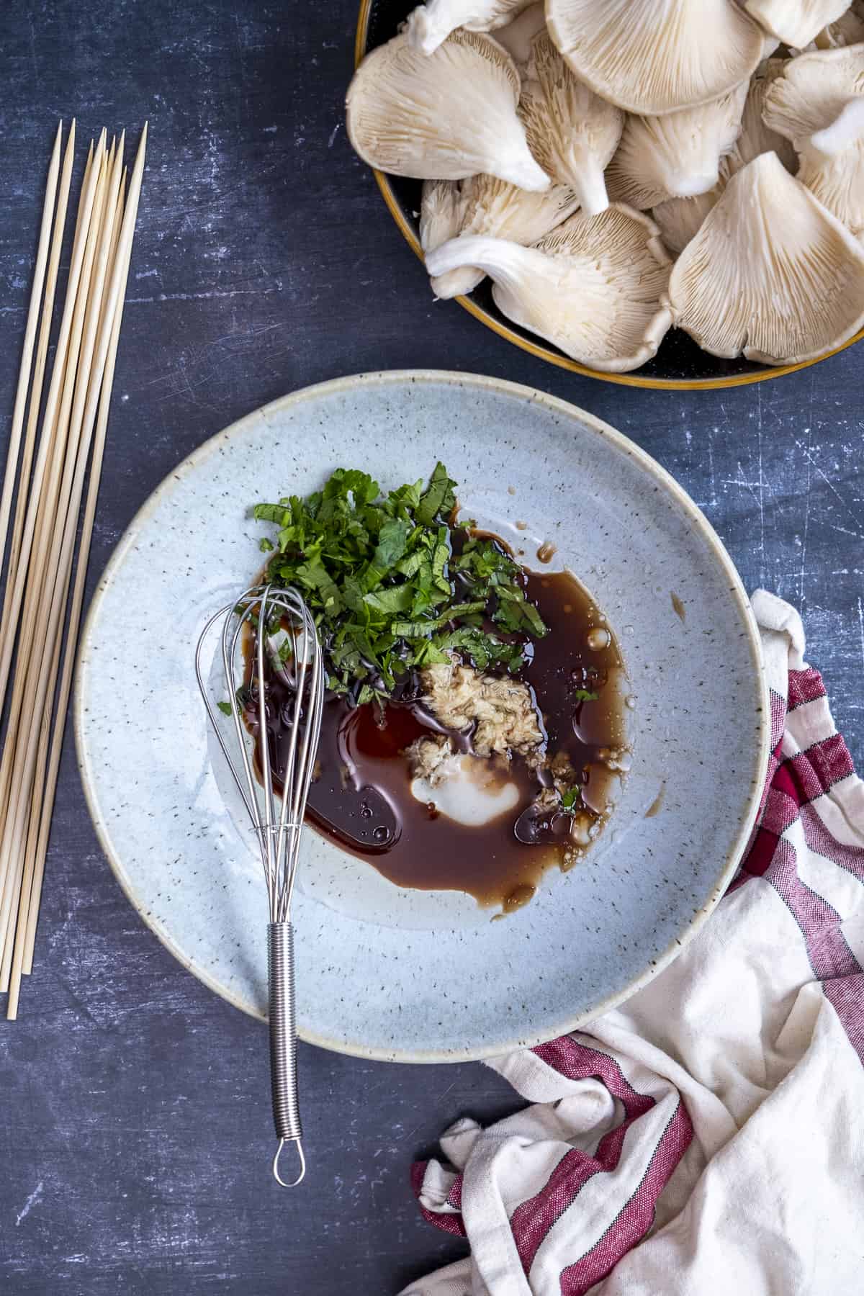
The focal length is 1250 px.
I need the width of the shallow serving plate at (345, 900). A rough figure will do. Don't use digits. Twenty-two centimetres
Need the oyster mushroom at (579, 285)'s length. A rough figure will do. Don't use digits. Seven centimetres
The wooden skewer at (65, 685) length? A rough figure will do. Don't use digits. Twenty-eight centimetres
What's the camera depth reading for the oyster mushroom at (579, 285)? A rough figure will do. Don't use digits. Thirty-seven centimetres
